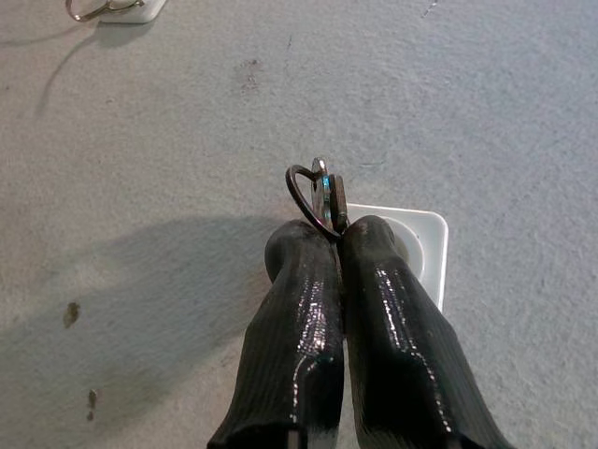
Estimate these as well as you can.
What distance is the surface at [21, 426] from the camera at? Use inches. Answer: 5.3 inches.
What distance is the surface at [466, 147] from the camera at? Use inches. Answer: 5.6 inches.
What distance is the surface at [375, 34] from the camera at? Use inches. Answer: 6.9 inches.
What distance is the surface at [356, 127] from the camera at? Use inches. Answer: 6.1 inches.
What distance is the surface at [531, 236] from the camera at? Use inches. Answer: 4.8 inches.
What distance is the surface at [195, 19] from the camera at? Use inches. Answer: 8.4 inches.
